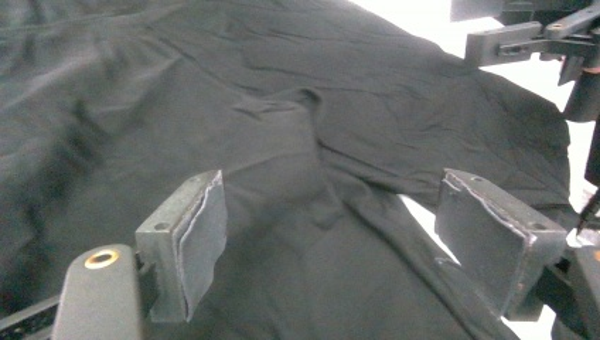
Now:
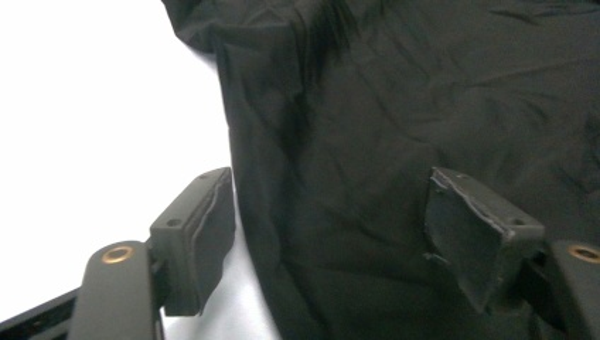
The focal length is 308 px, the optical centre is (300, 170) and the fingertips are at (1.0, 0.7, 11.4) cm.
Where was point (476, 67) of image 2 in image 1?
[228, 158]
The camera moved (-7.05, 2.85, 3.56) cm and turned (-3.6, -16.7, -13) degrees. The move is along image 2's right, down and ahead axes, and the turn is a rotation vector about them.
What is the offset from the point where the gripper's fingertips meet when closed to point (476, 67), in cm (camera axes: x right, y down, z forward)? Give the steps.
In image 1: (228, 158)
Lens distortion: small
Corrected for the turn = (228, 158) rotated by (3.6, 16.7, 13) degrees = (325, 134)
Shift in x = 325 − 476 = -151 px
Pixels from centre = 325 − 300 = 25 px
Depth = (focal length × move right − pixels from centre × move ahead) / shift = (308 × (-7.05) − 25 × 3.56) / (-151) = (-2171.4 − 89) / (-151) = -2260.4 / (-151) = 15.0 cm
Right of the camera ≈ 8.7 cm
Down from the camera ≈ -5.1 cm
Offset = (right, down, depth) − fingertips = (8.7, -5.1, 15.0) − (1.0, 0.7, 11.4) = (7.7, -5.8, 3.6) cm
If I closed now, would that point be between the fingertips? no
